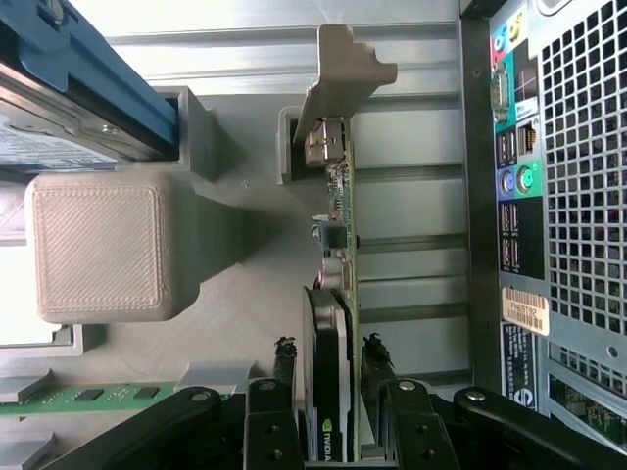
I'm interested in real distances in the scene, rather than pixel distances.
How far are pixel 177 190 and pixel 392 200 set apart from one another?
16.1 centimetres

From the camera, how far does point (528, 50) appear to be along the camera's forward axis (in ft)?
0.550

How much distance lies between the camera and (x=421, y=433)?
82 millimetres

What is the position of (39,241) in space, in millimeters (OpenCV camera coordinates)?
(-50, 0, 70)

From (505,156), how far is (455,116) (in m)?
0.041

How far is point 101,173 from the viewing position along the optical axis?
0.071 meters

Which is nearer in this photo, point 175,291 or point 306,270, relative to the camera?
point 175,291

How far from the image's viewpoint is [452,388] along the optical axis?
0.722 feet

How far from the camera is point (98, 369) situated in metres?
0.209

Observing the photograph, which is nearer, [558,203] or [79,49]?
[79,49]

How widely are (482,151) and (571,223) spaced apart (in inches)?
2.63

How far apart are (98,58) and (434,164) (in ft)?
0.560

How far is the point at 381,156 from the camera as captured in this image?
0.713 feet

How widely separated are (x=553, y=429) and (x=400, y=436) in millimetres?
35

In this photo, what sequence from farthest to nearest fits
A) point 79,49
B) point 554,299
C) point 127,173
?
point 554,299 > point 79,49 > point 127,173

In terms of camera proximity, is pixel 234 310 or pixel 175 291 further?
pixel 234 310

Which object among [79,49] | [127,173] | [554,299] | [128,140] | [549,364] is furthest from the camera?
[549,364]

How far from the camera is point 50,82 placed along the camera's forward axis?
8.7 centimetres

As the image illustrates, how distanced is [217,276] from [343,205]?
0.324 ft

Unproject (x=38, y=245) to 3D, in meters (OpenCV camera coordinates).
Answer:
(-0.050, 0.001, 0.070)

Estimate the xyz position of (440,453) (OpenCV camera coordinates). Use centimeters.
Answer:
(2.5, 4.2, 7.4)

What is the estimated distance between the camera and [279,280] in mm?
213

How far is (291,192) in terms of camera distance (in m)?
0.212
